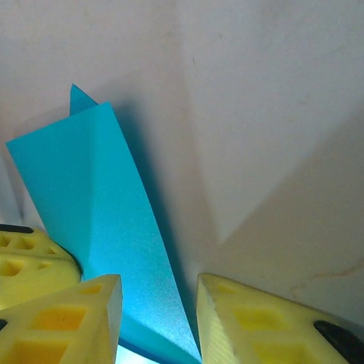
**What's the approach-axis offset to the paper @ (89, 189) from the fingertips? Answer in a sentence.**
Ignoring sideways offset, the paper @ (89, 189) is ahead of the fingertips along the gripper's axis by 3.0 cm.

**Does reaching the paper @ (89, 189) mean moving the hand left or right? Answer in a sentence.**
With the gripper as reference, the paper @ (89, 189) sits to the left.

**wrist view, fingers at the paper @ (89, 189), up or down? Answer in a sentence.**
In the wrist camera frame, the gripper points at the paper @ (89, 189) by going up.

